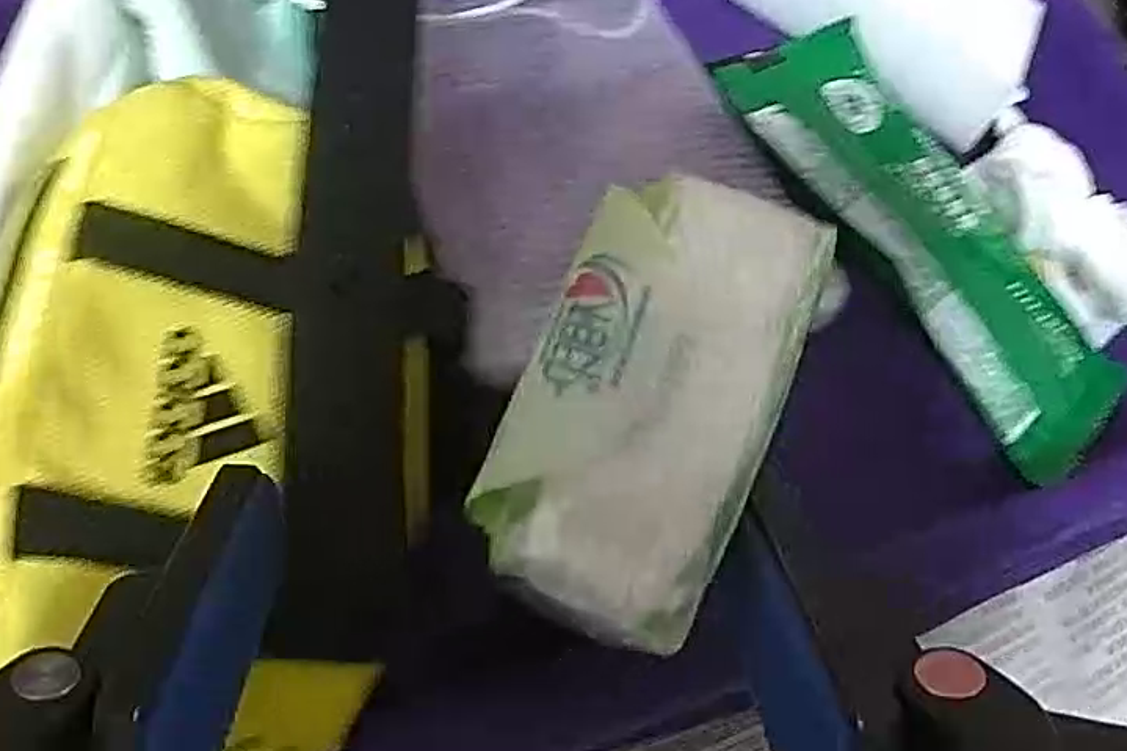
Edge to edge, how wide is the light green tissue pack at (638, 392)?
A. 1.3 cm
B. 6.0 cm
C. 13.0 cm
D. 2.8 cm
D

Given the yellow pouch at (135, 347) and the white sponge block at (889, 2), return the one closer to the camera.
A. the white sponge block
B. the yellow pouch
B

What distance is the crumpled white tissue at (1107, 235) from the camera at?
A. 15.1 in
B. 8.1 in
B

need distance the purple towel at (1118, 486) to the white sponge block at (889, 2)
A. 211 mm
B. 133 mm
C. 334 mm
B

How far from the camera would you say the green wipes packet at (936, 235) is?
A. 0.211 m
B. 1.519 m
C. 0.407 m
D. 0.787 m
A

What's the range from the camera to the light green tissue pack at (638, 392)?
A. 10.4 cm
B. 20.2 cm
A

